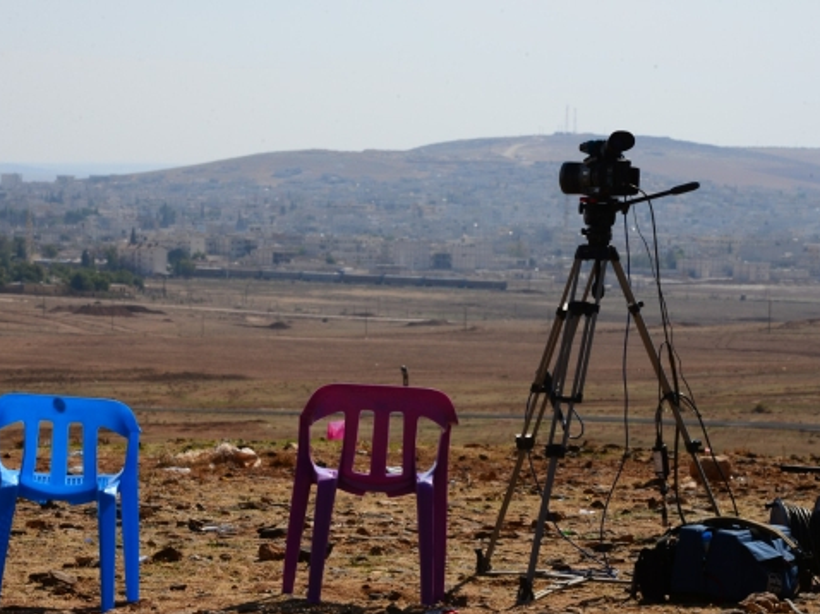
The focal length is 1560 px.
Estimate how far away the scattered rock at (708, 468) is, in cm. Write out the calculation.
Edges: (689, 469), (731, 468)
Real size ≈ 32.2 cm
Size in the image = √((731 − 689)² + (469 − 468)²) = 42 px
Distance from the camera = focal length × real size / size in the image = 1560 × 32.2 / 42 = 1196.0 cm
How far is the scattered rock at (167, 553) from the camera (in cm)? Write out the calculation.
Edges: (151, 556), (183, 555)
Real size ≈ 16.0 cm
Size in the image = √((183 − 151)² + (556 − 555)²) = 32 px
Distance from the camera = focal length × real size / size in the image = 1560 × 16.0 / 32 = 780.0 cm
